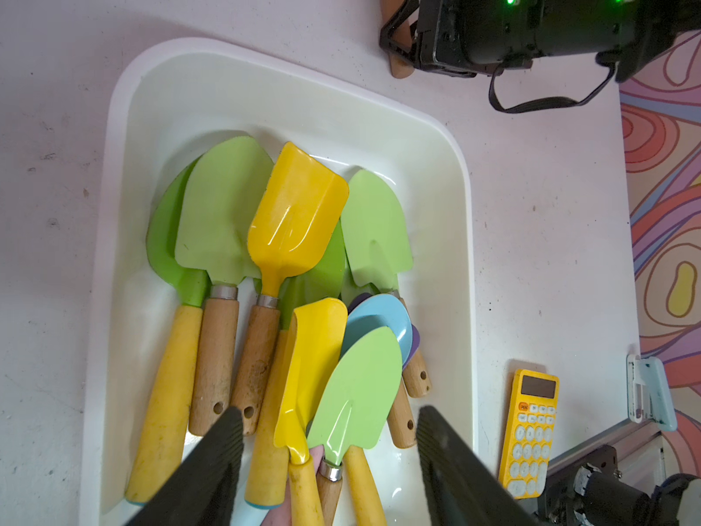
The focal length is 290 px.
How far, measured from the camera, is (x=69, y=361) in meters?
0.165

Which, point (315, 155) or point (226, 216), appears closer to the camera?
point (226, 216)

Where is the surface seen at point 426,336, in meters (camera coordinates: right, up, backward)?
(0.068, -0.062, -0.274)

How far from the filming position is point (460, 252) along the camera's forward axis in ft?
0.823

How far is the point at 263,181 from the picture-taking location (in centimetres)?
21.2

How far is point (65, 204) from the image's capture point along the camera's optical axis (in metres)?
0.166

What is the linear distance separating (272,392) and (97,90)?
0.218 meters

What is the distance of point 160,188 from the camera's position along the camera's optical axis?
187 millimetres

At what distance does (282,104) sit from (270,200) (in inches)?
2.35

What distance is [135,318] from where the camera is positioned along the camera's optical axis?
0.176 meters

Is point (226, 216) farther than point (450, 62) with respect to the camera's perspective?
No

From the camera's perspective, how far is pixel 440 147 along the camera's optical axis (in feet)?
0.814

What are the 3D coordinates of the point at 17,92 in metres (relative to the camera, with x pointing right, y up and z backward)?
(-0.197, 0.095, -0.157)

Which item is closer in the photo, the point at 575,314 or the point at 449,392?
the point at 449,392

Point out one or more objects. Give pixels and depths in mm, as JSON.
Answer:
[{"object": "storage box", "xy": [464, 229], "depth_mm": 249}]

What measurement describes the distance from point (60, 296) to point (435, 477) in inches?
8.52

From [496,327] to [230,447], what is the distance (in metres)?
0.357

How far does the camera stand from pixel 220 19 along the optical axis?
21.8cm
